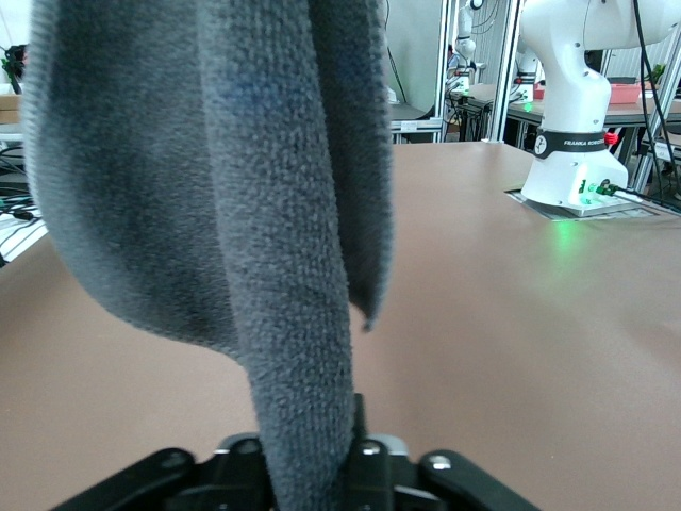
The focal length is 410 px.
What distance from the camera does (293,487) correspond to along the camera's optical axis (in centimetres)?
10.7

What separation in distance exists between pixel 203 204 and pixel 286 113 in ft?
0.167

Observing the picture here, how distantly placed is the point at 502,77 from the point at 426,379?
127.1 centimetres

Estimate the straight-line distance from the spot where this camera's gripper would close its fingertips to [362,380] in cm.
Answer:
23.9

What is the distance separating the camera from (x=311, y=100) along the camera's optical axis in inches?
3.65

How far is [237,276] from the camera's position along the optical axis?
100mm

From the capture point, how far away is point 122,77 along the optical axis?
116mm

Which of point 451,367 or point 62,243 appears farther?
point 451,367

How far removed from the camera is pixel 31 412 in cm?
36.2

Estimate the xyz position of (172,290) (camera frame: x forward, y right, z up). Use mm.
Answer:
(138, -57, -10)

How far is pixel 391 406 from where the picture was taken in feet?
1.202

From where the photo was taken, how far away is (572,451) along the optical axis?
322 mm

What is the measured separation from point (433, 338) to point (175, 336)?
0.354m

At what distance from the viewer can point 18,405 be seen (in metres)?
0.370

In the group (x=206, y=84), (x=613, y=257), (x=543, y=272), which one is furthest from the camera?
(x=613, y=257)

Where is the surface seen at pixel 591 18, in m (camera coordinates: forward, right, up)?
(0.692, 0.419, 0.409)

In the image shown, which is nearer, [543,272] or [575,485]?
[575,485]

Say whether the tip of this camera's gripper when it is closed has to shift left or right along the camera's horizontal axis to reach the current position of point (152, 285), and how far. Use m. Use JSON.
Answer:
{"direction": "left", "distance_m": 0.053}

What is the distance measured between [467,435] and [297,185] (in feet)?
1.026

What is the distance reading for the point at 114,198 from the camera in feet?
0.416

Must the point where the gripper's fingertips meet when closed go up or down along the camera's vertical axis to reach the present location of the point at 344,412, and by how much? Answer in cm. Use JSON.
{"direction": "up", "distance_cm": 2.2}

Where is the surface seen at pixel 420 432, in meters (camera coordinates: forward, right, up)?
(0.341, 0.064, -0.143)

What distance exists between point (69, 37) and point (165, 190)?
0.045 meters

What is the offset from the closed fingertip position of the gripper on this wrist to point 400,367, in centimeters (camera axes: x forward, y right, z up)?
(24.7, 6.7, -4.5)

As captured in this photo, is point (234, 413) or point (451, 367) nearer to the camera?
point (234, 413)

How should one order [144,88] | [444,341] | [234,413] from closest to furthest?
[144,88]
[234,413]
[444,341]

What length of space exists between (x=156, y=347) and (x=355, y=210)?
39.5 cm
